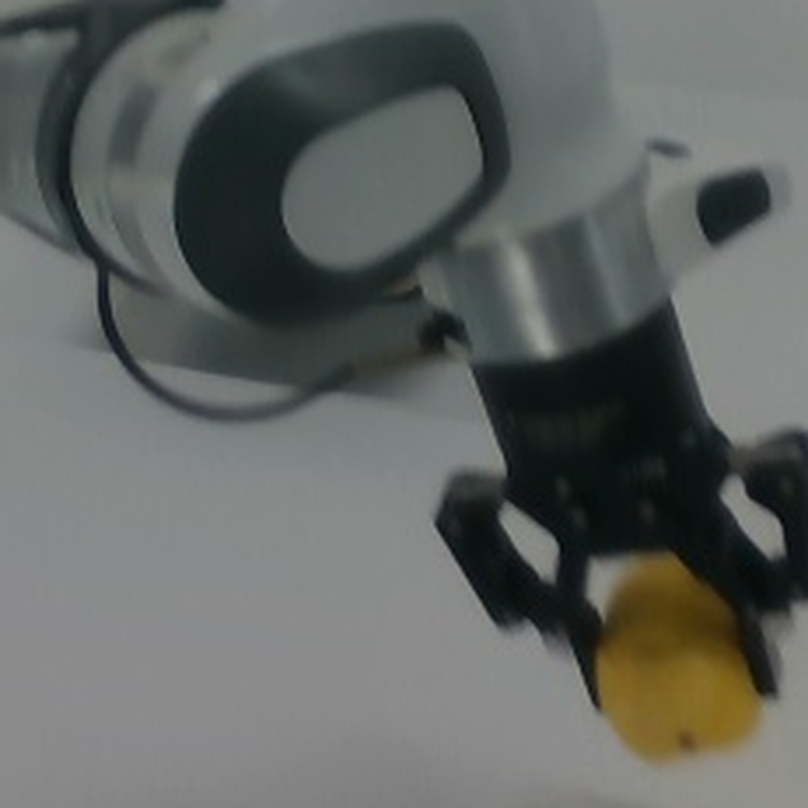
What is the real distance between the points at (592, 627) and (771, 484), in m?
0.10
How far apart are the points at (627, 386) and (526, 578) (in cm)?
12.9
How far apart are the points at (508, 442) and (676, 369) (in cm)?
6.3
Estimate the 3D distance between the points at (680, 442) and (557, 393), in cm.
5.0
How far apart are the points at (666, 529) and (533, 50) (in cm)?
19.4
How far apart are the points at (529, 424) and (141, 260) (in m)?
0.16
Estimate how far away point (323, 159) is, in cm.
61.9
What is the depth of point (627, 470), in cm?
72.3
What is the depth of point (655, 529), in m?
0.75
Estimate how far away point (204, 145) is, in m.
0.62
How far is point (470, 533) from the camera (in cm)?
78.2
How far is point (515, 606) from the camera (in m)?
0.79
